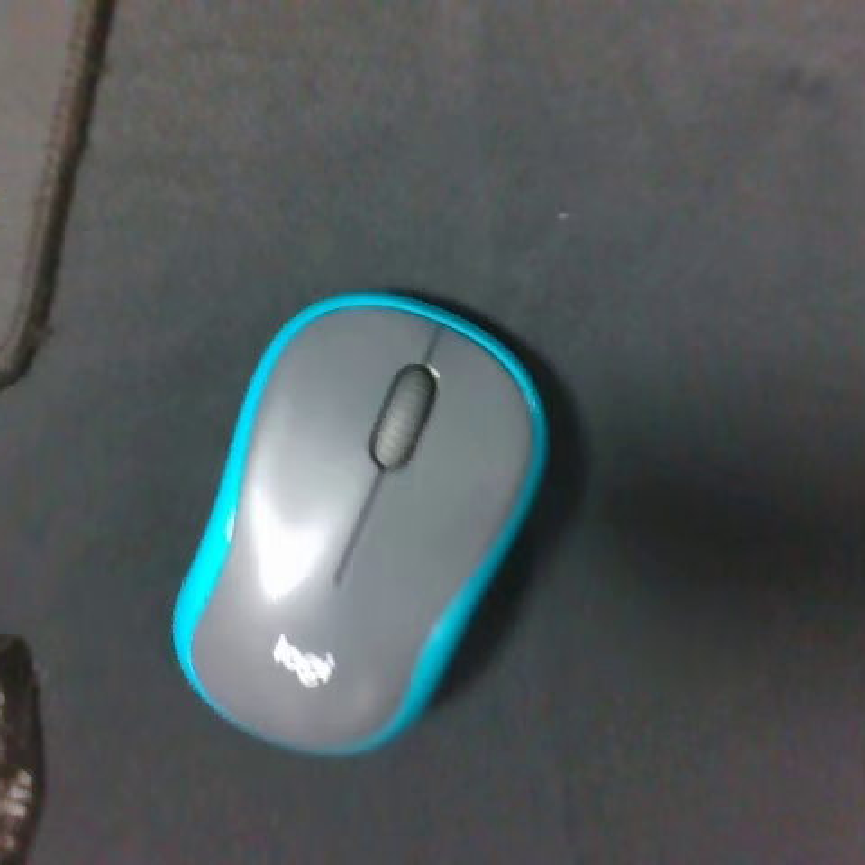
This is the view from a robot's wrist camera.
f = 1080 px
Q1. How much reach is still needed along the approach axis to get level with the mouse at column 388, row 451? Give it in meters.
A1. 0.087

